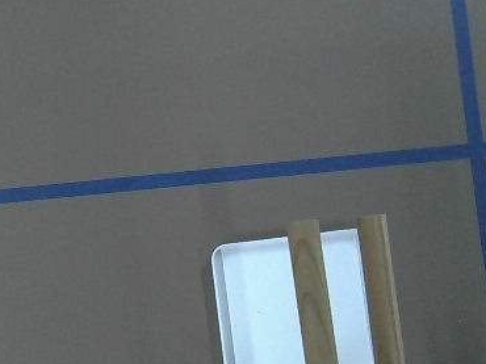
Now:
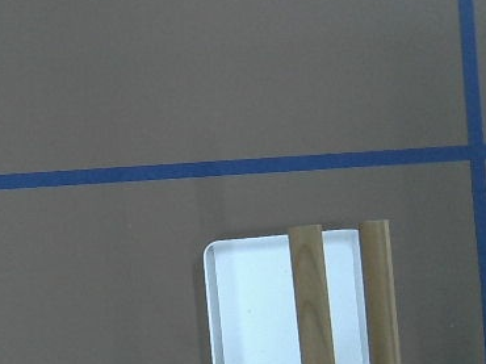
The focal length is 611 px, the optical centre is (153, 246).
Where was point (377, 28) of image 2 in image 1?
[373, 34]
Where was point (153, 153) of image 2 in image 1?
[159, 162]
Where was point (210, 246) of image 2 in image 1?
[218, 249]
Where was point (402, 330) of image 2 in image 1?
[410, 327]
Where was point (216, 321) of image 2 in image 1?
[226, 322]
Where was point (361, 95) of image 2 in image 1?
[360, 99]
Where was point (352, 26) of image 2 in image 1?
[349, 34]
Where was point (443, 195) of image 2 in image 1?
[445, 193]
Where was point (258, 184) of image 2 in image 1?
[262, 188]
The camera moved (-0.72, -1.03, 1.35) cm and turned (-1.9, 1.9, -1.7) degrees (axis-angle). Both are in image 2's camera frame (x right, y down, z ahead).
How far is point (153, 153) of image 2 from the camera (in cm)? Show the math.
Match in image 1: (159, 162)
Lens distortion: small
Without the rotation = (159, 162) rotated by (1.9, -1.9, 1.7) degrees = (142, 141)
Parallax in y = 141 - 153 = -12 px
Pixels from centre = 141 - 246 = -105 px
Depth = (focal length * move down - pixels from centre * move ahead) / parallax = (611 * (-1.03) - (-105) * 1.35) / (-12) = (-629.33 - (-141.75)) / (-12) = -487.58 / (-12) = 40.6 cm
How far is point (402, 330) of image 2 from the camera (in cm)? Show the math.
Match in image 1: (410, 327)
Lens distortion: small
Without the rotation = (410, 327) rotated by (1.9, -1.9, 1.7) degrees = (383, 313)
Parallax in x = 383 - 402 = -19 px
Pixels from centre = 383 - 153 = 230 px
Depth = (focal length * move right - pixels from centre * move ahead) / parallax = (611 * (-0.72) - 230 * 1.35) / (-19) = (-439.92 - 310.5) / (-19) = -750.42 / (-19) = 39.5 cm
